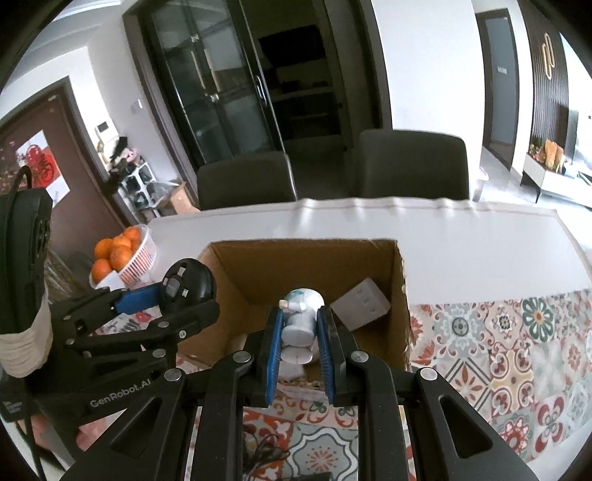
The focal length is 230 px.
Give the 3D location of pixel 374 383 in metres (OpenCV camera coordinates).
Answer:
(0.024, 0.041, 0.061)

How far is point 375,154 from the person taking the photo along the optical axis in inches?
24.81

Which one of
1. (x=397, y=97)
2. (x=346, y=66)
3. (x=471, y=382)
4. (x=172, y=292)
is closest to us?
(x=172, y=292)

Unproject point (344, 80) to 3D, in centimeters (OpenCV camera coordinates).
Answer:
(28.1, -108.9, 109.9)

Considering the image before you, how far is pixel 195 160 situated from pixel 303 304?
1879 millimetres

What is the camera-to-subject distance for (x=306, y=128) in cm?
283.0

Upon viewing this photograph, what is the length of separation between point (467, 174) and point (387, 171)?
26.9 centimetres

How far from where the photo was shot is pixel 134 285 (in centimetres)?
40.6

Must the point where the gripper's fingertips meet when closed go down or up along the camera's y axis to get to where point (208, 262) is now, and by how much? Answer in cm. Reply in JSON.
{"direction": "up", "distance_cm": 2.7}

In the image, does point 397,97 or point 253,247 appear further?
point 397,97

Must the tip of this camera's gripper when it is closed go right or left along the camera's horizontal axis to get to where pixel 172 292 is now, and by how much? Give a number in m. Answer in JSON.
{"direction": "left", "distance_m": 0.094}

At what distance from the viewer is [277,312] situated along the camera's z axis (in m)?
0.111

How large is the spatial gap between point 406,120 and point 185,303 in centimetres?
135.2

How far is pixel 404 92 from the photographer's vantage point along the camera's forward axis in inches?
35.18

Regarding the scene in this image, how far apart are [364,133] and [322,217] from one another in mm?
335

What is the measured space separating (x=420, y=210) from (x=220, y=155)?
61.05 inches

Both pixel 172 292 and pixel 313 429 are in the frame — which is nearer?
pixel 172 292

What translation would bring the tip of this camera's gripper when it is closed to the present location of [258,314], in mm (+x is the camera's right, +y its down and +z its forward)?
(-68, 62, 236)

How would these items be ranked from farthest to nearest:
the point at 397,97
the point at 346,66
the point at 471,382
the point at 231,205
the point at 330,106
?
1. the point at 330,106
2. the point at 346,66
3. the point at 397,97
4. the point at 231,205
5. the point at 471,382

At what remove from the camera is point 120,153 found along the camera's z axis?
1.353 meters

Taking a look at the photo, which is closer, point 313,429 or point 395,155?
point 313,429

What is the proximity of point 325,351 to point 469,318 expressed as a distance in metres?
0.325

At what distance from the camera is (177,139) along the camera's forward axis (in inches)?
56.13

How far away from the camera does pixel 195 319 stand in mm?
133

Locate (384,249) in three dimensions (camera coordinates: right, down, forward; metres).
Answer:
(0.088, -0.005, 0.225)

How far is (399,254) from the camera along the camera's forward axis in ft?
0.660

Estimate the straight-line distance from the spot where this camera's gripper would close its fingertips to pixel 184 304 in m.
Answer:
0.082
